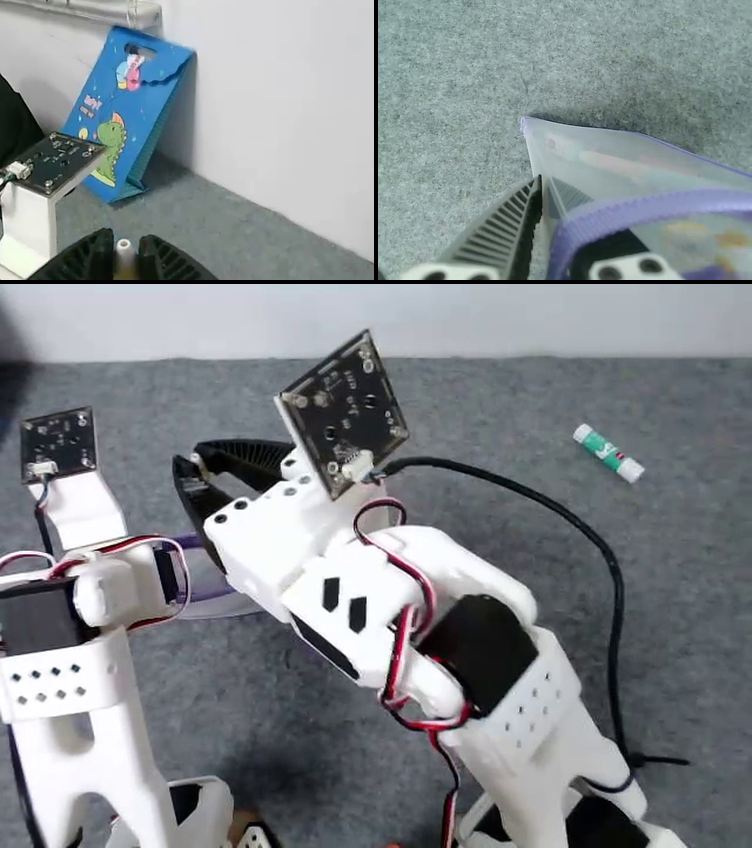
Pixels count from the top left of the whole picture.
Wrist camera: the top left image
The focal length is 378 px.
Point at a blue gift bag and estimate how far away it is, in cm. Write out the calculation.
Location: (125, 117)
Opposite edges: (91, 190), (151, 35)
Apparent span = √((151 - 91)² + (190 - 35)²) = 166 px
True span ≈ 27.7 cm
Distance = focal length · true span / apparent span = 378 · 27.7 / 166 = 63.1 cm
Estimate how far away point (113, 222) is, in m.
0.58
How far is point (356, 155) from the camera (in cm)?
45.1
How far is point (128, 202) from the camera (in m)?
0.62
